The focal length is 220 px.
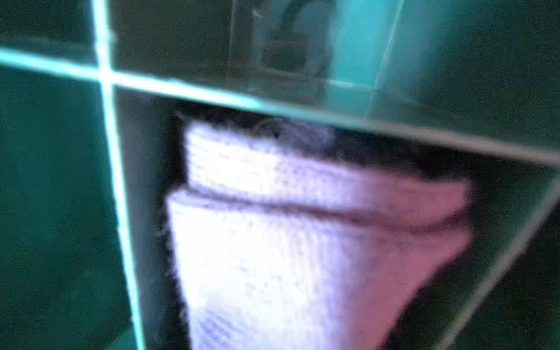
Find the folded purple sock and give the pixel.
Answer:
[263,262]

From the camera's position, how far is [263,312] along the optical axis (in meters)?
0.056

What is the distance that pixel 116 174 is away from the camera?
0.044 meters

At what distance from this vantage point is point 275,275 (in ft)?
0.170

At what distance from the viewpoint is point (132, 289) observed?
51mm
